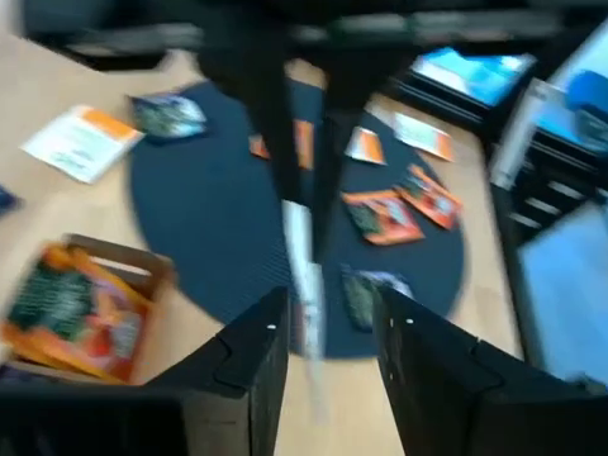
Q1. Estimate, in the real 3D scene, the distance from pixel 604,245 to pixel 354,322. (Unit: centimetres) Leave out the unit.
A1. 229.5

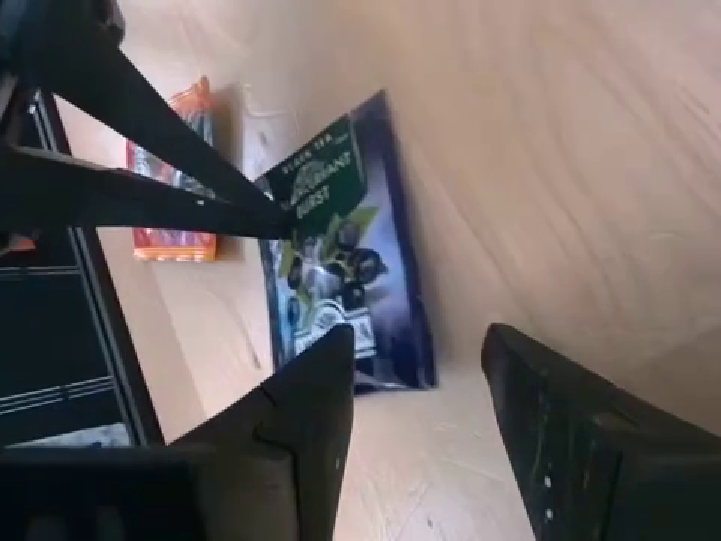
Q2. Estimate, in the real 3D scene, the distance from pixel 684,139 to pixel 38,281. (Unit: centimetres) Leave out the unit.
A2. 250.7

